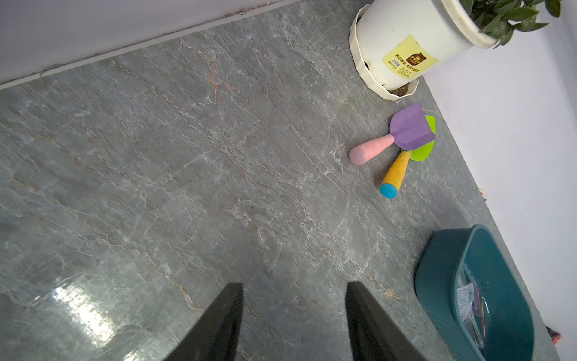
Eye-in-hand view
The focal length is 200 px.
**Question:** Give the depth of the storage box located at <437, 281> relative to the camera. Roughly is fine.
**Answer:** 12 in

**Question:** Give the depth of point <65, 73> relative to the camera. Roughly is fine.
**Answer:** 7 in

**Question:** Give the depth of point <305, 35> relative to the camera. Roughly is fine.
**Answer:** 12 in

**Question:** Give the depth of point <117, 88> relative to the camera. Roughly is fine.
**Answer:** 8 in

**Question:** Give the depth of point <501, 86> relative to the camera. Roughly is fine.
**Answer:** 15 in

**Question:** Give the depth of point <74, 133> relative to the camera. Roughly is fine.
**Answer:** 7 in

